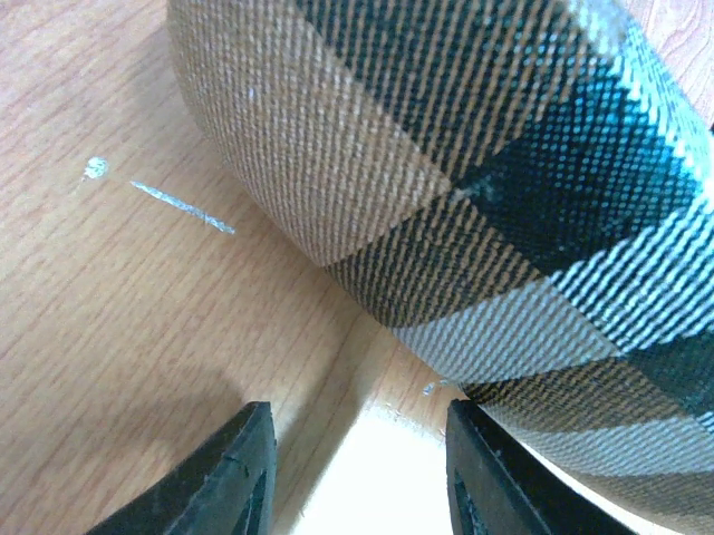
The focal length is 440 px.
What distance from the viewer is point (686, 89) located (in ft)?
0.712

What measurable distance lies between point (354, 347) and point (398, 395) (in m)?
0.018

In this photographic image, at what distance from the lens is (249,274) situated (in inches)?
4.05

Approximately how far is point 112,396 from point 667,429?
0.096 m

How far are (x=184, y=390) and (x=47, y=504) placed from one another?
1.17 inches

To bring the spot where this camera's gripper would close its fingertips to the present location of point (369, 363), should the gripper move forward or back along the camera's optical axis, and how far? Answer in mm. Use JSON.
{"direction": "forward", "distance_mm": 19}

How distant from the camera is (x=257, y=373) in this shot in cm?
10.0

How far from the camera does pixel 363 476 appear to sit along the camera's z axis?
108mm

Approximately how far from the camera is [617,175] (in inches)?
1.79

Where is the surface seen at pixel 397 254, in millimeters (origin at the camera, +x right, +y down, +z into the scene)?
(7, -2, 67)

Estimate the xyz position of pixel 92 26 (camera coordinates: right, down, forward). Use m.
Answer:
(-0.057, -0.053, 0.095)

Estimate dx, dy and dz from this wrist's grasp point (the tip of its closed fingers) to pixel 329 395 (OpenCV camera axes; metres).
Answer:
(-0.007, -0.004, 0.012)

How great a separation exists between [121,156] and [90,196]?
1.1 centimetres

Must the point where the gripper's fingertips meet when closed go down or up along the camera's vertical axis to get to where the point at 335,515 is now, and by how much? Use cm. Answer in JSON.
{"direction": "down", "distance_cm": 2.4}

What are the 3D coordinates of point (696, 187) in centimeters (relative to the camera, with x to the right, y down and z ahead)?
(3.5, -0.8, 4.4)

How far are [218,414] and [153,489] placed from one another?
0.036 meters

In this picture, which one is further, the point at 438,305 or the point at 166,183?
the point at 166,183

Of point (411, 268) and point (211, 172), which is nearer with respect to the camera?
point (411, 268)

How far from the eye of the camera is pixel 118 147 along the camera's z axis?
9.4 cm

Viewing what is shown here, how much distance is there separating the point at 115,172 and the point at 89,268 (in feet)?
0.070

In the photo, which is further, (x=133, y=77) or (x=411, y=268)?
(x=133, y=77)

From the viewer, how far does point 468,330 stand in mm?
69

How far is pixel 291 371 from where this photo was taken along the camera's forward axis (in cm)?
10.4

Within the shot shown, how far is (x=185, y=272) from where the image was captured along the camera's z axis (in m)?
0.096

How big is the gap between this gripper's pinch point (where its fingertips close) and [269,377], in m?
0.024
